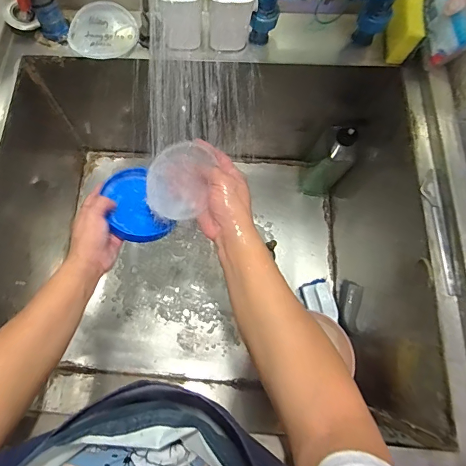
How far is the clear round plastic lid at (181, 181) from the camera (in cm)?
51.6
